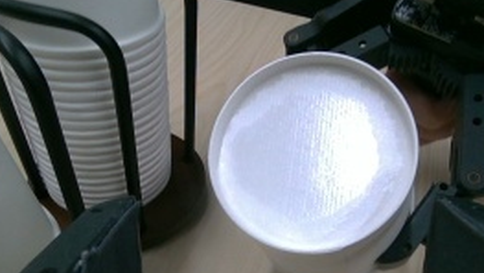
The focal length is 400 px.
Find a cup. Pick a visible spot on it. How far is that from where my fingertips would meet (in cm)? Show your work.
Where the fingertips would meet: at (279, 220), depth ~ 11.4 cm
Cup: at (313, 142), depth ~ 10.7 cm
Ahead = object depth - fingertip depth = 10.7 - 11.4 = -0.7 cm
Right of the fingertips ~ 0.9 cm
Down from the fingertips ~ -2.1 cm
Distance = sqrt(ahead**2 + right**2 + down**2) = sqrt((-0.7)**2 + 0.9**2 + (-2.1)**2) = 2.4 cm
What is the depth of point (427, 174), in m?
0.29
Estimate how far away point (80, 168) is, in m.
0.20
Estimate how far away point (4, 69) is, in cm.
17.4
